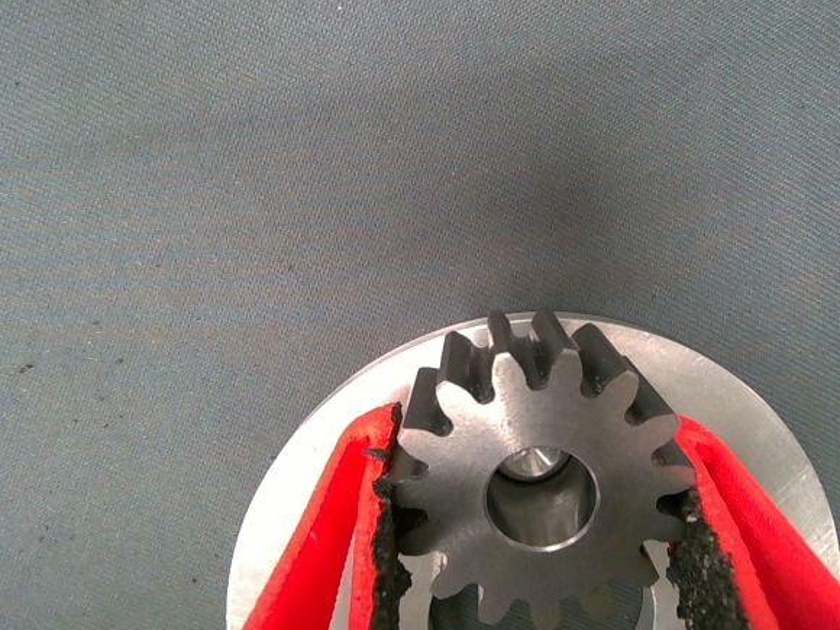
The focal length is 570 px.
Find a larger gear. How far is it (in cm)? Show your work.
Pixel: (542, 464)
Opposite edges: (397, 461), (692, 478)
Size in the image = √((692 - 397)² + (478 - 461)²) = 295 px
Actual size ≈ 4.0 cm
Depth = focal length × actual size / size in the image = 570 × 4.0 / 295 = 7.7 cm
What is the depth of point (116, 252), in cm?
11.9
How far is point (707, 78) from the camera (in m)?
0.12
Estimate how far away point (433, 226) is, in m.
0.12
